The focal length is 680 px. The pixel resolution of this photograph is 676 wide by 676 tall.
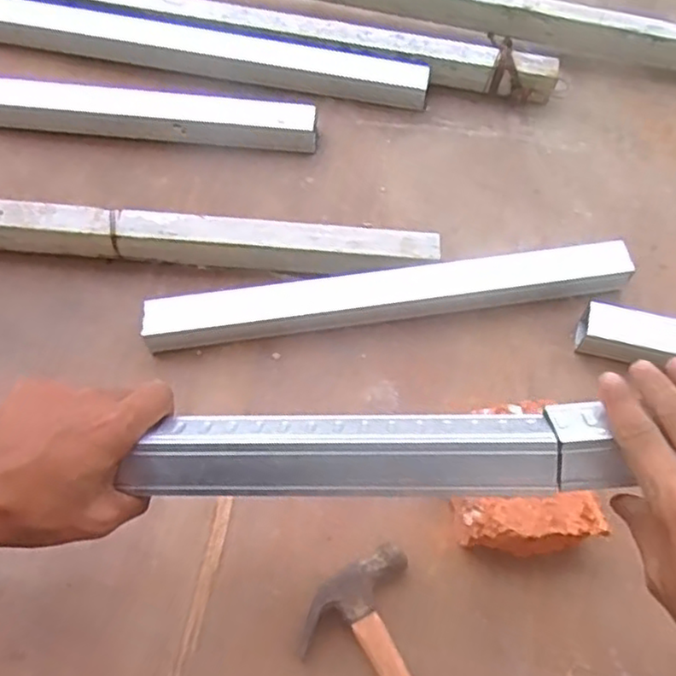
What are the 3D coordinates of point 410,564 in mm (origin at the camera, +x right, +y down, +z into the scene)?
(57, 178, 533)

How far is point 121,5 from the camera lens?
2.576 ft

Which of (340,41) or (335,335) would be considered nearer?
(335,335)

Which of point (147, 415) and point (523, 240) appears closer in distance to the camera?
point (147, 415)

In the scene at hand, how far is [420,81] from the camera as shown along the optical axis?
759 mm

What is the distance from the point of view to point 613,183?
0.732m

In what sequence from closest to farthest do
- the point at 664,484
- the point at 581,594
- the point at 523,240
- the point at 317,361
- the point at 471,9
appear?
the point at 664,484 → the point at 581,594 → the point at 317,361 → the point at 523,240 → the point at 471,9

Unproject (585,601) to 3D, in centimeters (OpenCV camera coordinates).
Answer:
(19.1, 20.3, 52.3)

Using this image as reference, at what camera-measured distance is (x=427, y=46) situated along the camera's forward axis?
2.481 feet

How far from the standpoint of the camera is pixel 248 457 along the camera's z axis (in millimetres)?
386

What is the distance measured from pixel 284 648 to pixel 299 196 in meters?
0.434

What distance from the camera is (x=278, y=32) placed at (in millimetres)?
765

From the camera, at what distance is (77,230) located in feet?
2.076

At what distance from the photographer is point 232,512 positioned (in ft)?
1.827

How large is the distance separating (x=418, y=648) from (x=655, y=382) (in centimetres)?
27.6

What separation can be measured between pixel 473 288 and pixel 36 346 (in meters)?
0.409

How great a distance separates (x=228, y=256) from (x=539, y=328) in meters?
0.305

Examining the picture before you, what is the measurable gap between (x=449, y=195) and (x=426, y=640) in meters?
0.437

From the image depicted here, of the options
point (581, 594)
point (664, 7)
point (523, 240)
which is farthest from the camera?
point (664, 7)

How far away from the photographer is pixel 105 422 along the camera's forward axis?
0.369m

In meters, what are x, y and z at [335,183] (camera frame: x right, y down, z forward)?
(-0.002, -0.165, 0.723)

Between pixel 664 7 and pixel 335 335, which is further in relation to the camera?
pixel 664 7

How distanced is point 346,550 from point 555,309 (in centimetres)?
30.7
